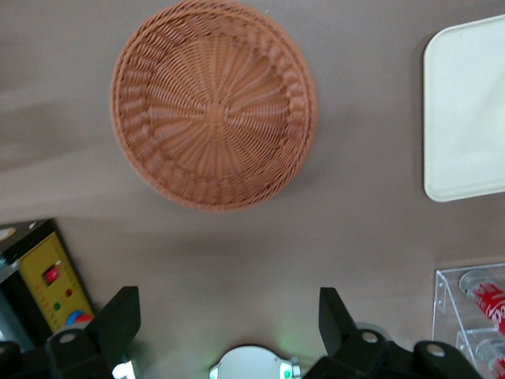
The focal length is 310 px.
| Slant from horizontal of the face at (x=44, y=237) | 89 deg |
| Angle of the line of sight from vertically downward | 22 deg |
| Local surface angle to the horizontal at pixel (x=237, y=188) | 52 deg |
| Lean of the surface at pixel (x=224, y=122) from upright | 89 deg |
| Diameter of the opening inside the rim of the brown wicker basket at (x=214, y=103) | 27.4 centimeters |
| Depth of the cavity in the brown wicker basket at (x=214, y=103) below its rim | 4.7 centimeters |
